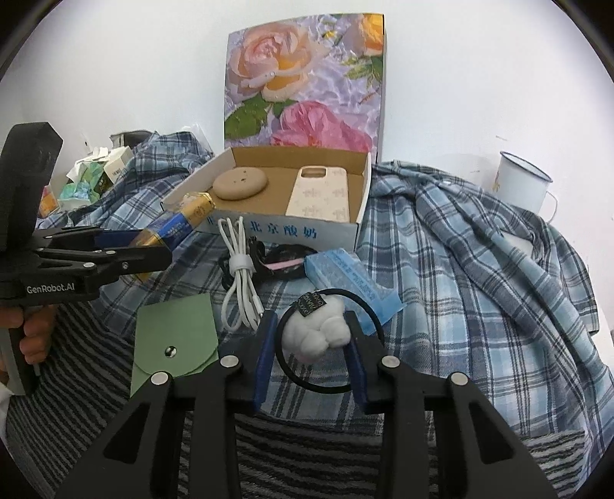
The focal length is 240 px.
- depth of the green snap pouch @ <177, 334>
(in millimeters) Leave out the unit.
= 146
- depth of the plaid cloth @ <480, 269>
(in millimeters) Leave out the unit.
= 180
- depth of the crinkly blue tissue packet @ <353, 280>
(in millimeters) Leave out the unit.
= 163
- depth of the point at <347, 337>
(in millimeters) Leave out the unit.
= 95
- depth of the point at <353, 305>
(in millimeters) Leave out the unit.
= 151
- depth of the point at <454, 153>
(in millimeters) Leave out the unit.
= 345
